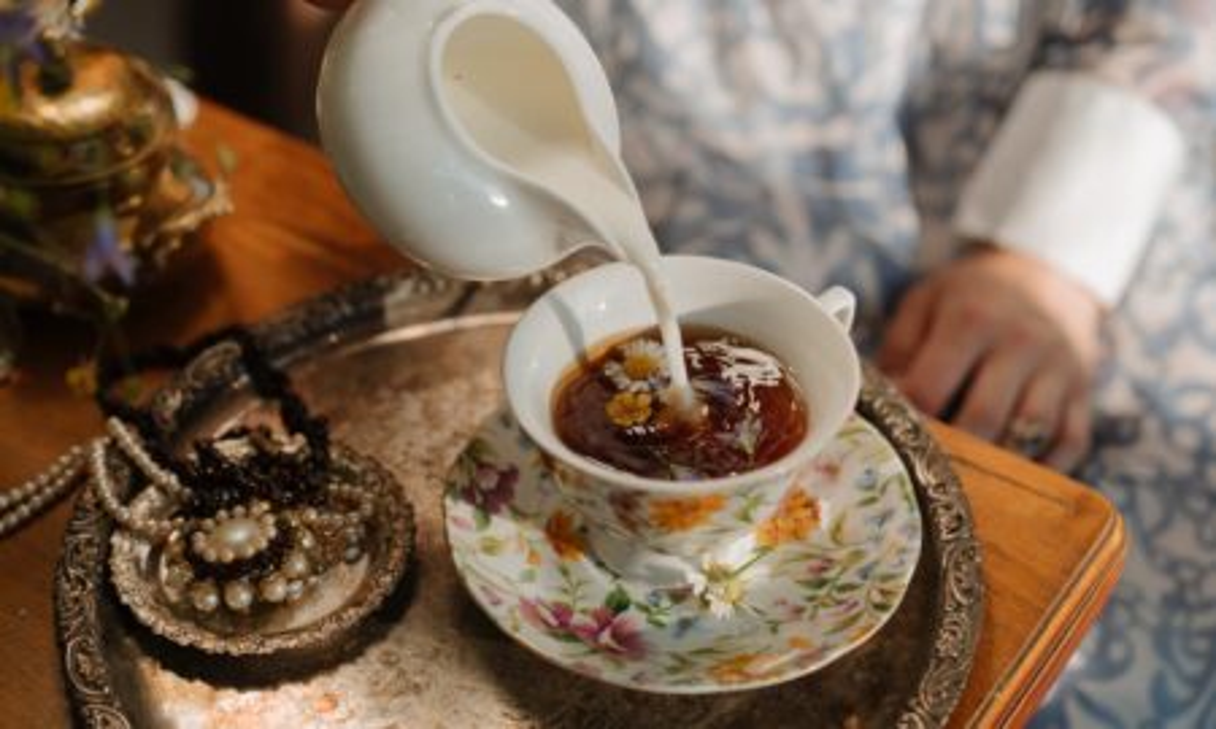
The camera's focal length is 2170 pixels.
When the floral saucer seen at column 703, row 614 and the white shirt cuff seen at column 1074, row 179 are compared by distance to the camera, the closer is the floral saucer.
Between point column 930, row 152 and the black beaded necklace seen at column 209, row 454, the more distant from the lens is point column 930, row 152.
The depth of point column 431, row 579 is 65.3 cm.
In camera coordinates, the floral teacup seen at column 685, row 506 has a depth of 60.6 cm.
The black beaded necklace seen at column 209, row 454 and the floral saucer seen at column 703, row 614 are 16.0 cm apart.
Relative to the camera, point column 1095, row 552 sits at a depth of 66.7 cm.
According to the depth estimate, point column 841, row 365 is 62.7 cm from the camera.
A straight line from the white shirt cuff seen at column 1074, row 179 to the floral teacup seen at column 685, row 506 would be 31.9 cm long.
